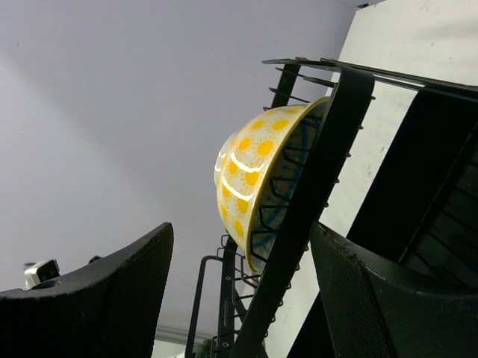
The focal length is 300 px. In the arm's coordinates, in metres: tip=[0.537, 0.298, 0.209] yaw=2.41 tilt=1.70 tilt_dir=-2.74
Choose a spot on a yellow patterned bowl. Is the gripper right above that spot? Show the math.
Yellow patterned bowl: at (252, 201)
Where the gripper would land: (249, 220)
Gap right in the image ≈ 0.009 m
Gap up in the image ≈ 0.003 m
Image right, in the arm's axes = (cos(yaw), sin(yaw)) = (cos(2.41), sin(2.41)) = (-0.744, 0.668)
Image up, in the arm's axes = (-sin(yaw), cos(yaw)) = (-0.668, -0.744)
Move = gap right * image right + gap up * image up = 0.009 * (-0.744, 0.668) + 0.003 * (-0.668, -0.744) = (-0.009, 0.004) m
Target = tip + move = (0.537, 0.298) + (-0.009, 0.004) = (0.528, 0.302) m
Length of the move = sqrt((-0.009)^2 + 0.004^2) = 0.010 m
Lined up (within 0.02 m)? 0.010 < 0.02, so yes
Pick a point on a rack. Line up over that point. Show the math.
Rack: at (423, 165)
Where the gripper would land: (249, 220)
Gap right in the image ≈ 0.044 m
Gap up in the image ≈ 0.056 m
Image right, in the arm's axes = (cos(yaw), sin(yaw)) = (cos(2.41), sin(2.41)) = (-0.744, 0.668)
Image up, in the arm's axes = (-sin(yaw), cos(yaw)) = (-0.668, -0.744)
Move = gap right * image right + gap up * image up = 0.044 * (-0.744, 0.668) + 0.056 * (-0.668, -0.744) = (-0.070, -0.012) m
Target = tip + move = (0.537, 0.298) + (-0.070, -0.012) = (0.467, 0.286) m
Length of the move = sqrt((-0.070)^2 + (-0.012)^2) = 0.071 m
Lined up already (within 0.02 m)? 0.071 >= 0.02, so no
